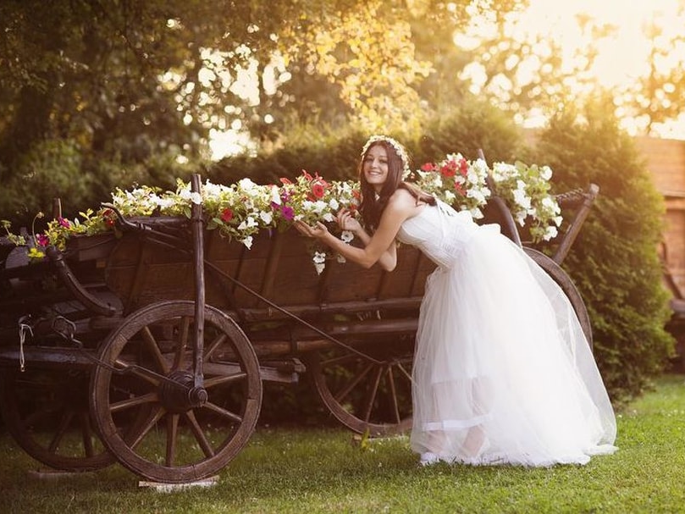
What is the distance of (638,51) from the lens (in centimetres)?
2352

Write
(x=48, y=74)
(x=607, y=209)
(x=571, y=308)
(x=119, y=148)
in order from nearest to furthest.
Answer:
(x=571, y=308) → (x=607, y=209) → (x=48, y=74) → (x=119, y=148)

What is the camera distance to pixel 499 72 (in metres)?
23.8

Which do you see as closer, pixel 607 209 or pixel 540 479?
pixel 540 479

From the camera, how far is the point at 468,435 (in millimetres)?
5810

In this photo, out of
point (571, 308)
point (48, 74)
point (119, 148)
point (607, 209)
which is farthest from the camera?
point (119, 148)

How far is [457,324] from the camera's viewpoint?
5990mm

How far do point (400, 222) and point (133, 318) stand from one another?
5.99ft

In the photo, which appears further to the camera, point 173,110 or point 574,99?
point 173,110

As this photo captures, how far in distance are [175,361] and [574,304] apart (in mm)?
3343

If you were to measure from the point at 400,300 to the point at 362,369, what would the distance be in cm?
148

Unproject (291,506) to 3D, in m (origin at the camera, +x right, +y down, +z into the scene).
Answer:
(-0.28, 1.38, 4.99)

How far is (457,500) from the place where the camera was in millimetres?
4877

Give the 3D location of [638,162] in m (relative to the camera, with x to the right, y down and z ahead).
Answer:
(2.97, -0.95, 9.09)

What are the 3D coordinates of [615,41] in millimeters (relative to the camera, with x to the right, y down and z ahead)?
(7111, -5592, 23539)

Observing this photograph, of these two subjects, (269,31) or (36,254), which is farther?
(269,31)

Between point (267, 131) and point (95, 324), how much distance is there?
8225 mm

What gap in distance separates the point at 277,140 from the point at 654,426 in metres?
6.36

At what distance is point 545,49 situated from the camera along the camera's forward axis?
2387cm

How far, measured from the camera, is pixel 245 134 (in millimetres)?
17037

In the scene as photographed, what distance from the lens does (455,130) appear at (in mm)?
8895

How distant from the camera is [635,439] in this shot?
657cm

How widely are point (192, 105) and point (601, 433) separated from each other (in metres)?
10.3
